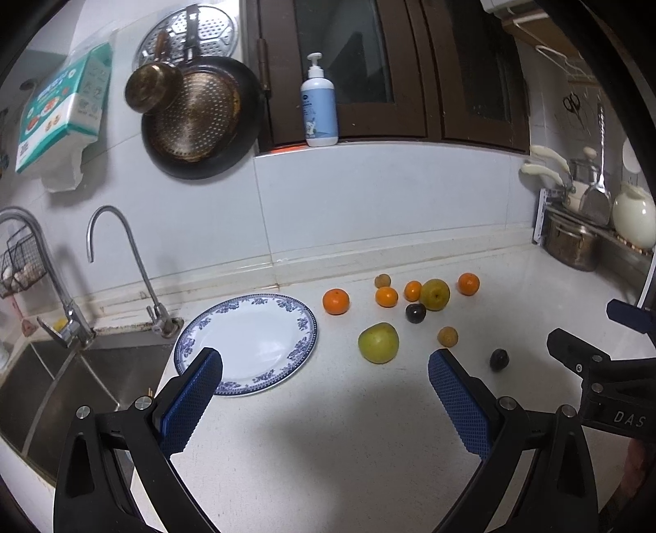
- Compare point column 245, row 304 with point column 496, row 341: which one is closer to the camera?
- Point column 496, row 341
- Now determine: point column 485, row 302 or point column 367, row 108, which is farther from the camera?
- Point column 367, row 108
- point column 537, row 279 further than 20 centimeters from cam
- Yes
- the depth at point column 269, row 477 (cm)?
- 17.1 centimeters
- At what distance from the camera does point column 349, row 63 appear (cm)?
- 37.2 centimeters
